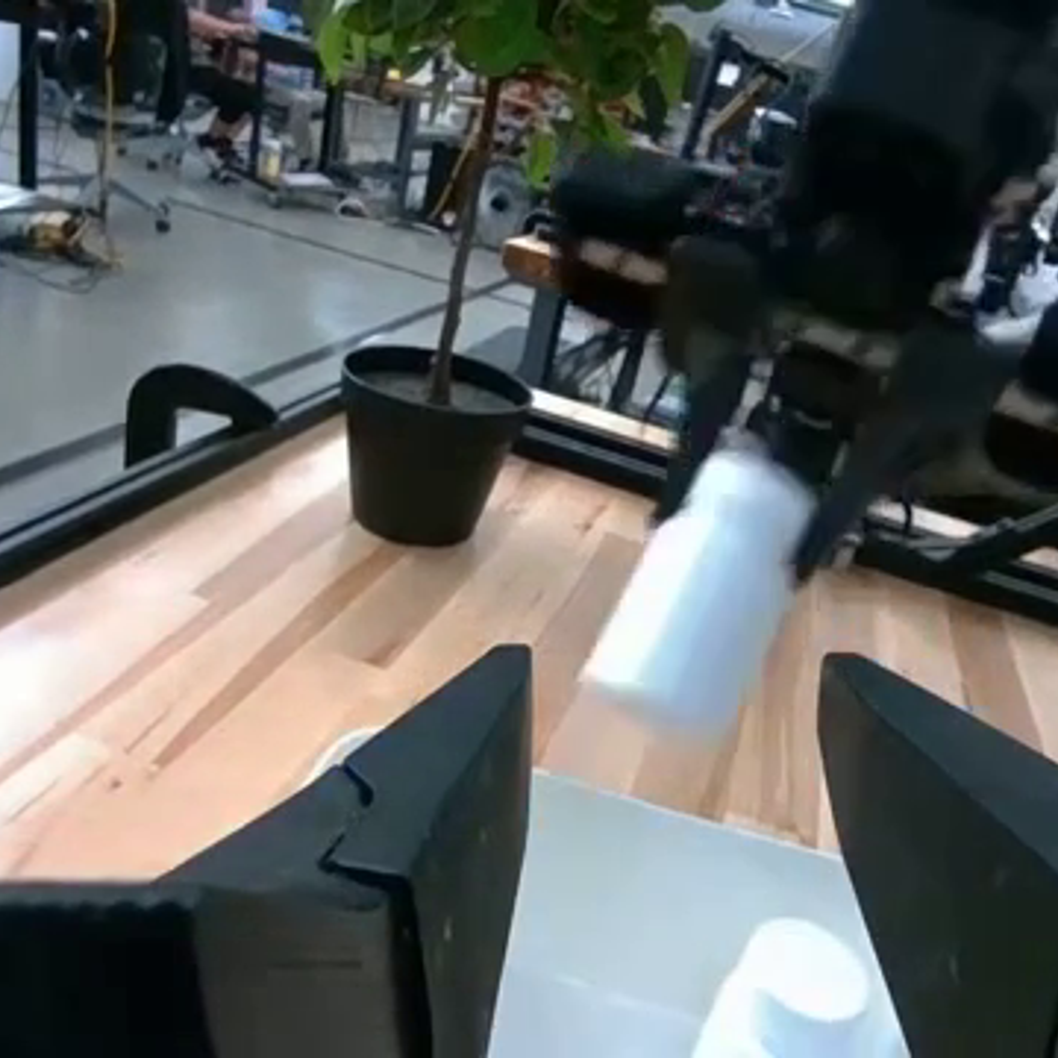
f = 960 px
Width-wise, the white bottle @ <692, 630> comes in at 43 mm.
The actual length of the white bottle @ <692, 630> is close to 77 mm.
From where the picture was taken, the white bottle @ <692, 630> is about 248 mm away.
